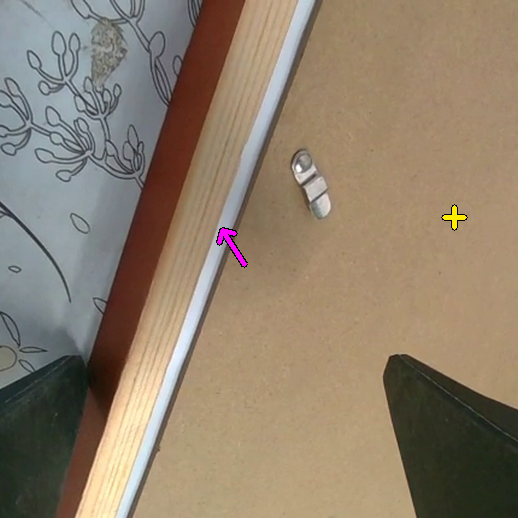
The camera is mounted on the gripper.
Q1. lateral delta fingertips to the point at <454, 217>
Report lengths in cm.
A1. 9.0 to the right

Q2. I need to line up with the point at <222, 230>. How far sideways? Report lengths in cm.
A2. 0.4 to the left

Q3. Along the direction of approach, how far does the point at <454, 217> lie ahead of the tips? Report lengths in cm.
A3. 8.3

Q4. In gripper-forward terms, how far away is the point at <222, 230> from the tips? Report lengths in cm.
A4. 2.7

